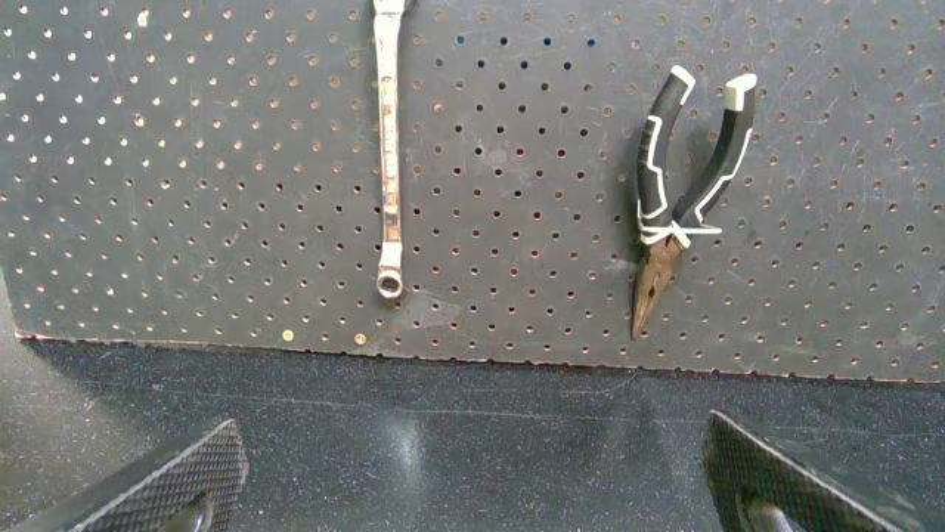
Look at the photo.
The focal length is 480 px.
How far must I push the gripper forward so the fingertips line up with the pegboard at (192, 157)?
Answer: Around 0.23 m to go.
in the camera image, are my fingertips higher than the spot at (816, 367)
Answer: No.
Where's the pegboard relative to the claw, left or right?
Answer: I'm going with left.
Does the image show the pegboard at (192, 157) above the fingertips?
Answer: Yes.
